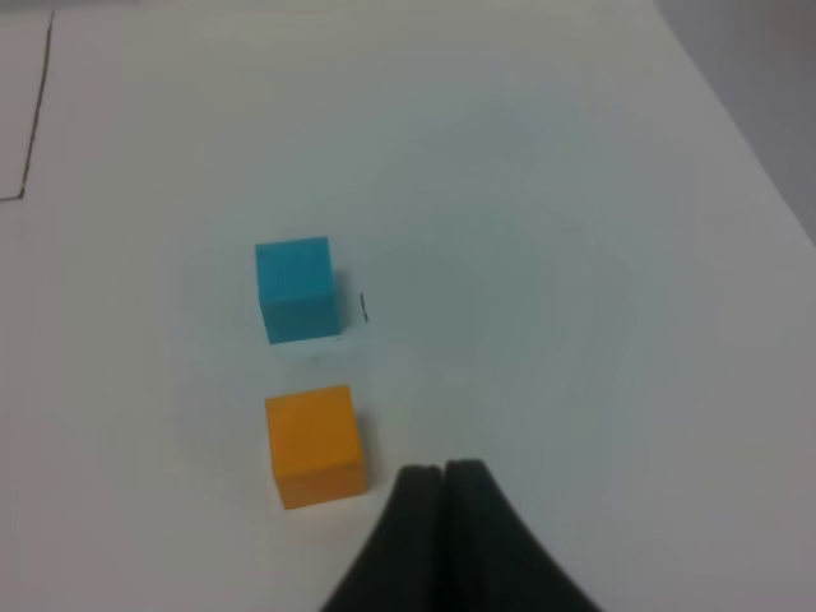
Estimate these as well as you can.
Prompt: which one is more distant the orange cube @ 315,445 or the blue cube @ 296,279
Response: The blue cube

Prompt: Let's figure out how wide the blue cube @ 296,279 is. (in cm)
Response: 4.0cm

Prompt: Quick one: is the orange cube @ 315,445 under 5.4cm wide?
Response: Yes

